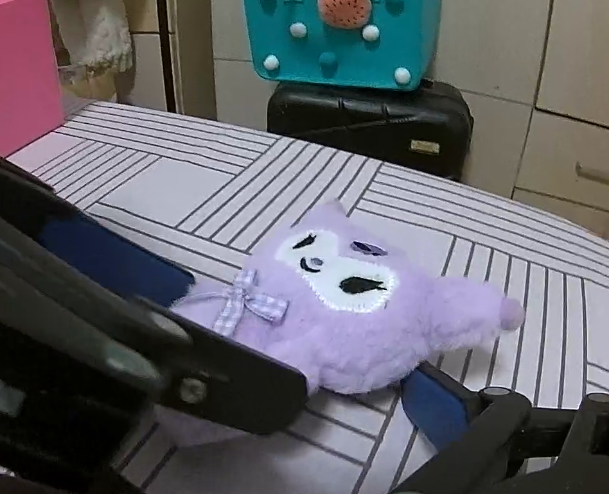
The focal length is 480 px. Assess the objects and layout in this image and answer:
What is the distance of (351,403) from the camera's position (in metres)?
0.15

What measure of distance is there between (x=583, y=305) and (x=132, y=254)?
0.19m

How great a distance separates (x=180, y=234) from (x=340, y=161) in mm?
112

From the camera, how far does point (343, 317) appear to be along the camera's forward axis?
0.433ft

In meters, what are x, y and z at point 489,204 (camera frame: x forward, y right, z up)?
(0.255, 0.104, 0.024)

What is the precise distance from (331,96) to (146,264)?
65.9 cm

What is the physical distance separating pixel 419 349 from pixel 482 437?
50 millimetres

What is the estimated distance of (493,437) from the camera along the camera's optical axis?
0.273 feet

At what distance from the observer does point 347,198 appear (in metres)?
0.25

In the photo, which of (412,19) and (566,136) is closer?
(412,19)

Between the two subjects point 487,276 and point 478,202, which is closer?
point 487,276

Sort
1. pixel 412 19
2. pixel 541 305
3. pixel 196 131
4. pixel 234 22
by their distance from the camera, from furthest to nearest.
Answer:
1. pixel 234 22
2. pixel 412 19
3. pixel 196 131
4. pixel 541 305

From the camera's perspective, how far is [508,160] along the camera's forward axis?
922 millimetres

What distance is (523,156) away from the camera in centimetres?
90.6

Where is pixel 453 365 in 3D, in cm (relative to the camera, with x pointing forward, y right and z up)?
(16.3, 5.4, -4.2)

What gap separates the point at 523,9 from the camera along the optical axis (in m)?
0.74

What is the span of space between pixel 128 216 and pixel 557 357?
0.676ft

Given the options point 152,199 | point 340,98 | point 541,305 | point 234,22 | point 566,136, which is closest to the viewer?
point 541,305

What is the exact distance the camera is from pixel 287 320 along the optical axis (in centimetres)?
13.4

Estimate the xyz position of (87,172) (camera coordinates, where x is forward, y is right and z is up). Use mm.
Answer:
(264, -130, 46)

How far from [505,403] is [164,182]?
0.21m

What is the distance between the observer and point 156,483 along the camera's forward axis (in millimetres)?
120

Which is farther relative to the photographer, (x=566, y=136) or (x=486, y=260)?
(x=566, y=136)
